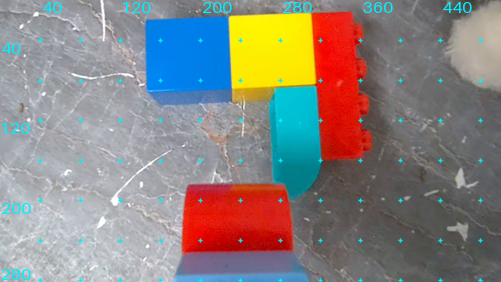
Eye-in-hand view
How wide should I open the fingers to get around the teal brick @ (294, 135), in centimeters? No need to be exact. Around 2 centimetres
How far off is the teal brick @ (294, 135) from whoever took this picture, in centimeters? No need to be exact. Around 17 centimetres
